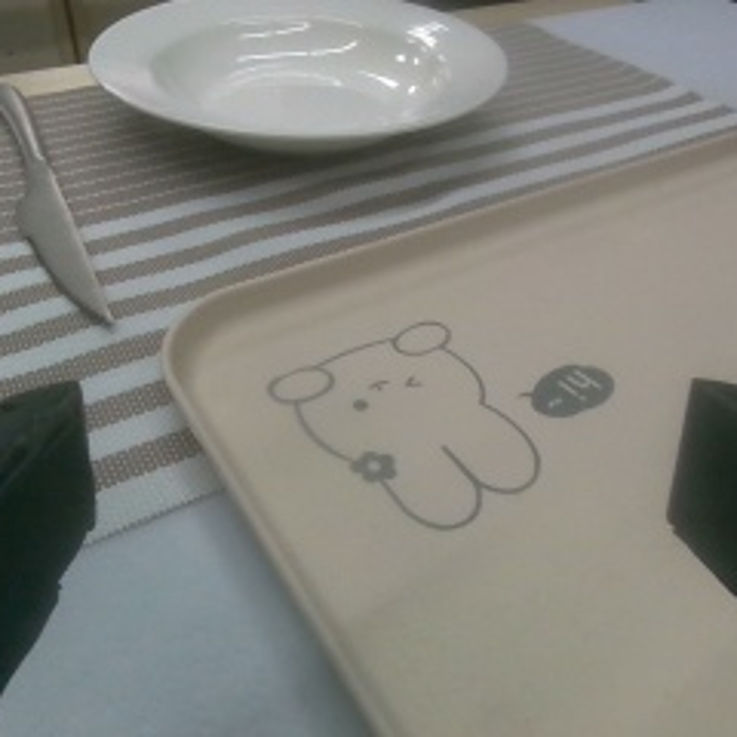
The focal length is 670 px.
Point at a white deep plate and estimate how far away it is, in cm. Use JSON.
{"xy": [290, 75], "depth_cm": 38.5}
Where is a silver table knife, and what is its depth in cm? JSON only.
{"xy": [47, 225], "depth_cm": 27.4}
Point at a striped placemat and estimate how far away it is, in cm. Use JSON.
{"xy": [204, 213], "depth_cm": 28.5}
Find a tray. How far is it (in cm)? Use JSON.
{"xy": [431, 385], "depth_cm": 21.3}
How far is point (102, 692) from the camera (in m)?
0.144
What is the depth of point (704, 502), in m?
0.086
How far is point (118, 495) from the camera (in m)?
0.179
